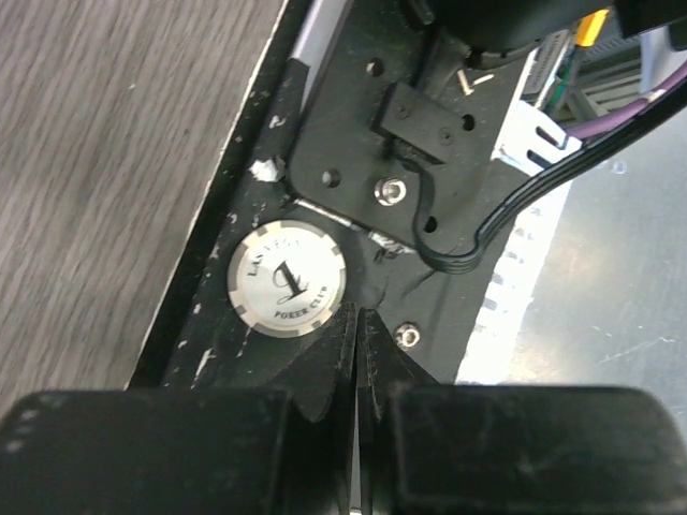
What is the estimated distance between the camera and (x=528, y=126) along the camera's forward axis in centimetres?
19.0

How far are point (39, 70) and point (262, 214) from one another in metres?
0.073

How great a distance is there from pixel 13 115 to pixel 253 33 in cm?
7.3

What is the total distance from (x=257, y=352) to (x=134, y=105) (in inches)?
3.41

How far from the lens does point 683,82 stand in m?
0.120

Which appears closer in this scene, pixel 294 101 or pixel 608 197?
pixel 294 101

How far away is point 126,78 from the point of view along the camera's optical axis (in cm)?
13.9

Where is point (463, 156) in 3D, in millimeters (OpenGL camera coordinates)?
(44, 37, -169)

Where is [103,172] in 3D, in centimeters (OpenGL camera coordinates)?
(-7.1, 2.5, -13.9)

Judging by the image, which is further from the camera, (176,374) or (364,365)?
(176,374)

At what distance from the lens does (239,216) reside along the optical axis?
0.154m

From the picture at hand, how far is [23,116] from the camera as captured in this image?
0.431ft

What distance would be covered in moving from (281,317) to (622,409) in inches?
5.26

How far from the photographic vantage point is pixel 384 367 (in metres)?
0.090

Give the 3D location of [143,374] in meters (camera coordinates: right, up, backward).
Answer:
(-0.063, -0.037, -0.149)

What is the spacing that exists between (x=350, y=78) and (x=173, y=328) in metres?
0.100

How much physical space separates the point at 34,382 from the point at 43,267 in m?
0.034

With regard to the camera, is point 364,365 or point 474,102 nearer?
point 364,365

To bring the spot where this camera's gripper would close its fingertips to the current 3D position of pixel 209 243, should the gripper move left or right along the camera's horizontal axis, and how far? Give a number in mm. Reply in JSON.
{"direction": "left", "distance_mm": 46}

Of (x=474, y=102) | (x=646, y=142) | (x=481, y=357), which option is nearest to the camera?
(x=474, y=102)

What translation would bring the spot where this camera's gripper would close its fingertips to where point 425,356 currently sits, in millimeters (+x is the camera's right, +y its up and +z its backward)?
(29, -19, -28)

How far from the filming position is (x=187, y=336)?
0.498 feet

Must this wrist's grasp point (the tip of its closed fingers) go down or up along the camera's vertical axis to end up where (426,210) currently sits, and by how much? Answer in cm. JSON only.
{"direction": "up", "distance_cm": 3.5}

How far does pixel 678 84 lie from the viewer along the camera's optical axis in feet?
0.400

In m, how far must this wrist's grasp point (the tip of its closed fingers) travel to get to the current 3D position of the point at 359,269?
0.023

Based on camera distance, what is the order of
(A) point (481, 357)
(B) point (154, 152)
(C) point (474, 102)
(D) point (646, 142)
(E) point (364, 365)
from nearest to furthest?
(E) point (364, 365), (B) point (154, 152), (C) point (474, 102), (A) point (481, 357), (D) point (646, 142)

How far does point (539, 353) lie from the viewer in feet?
0.660
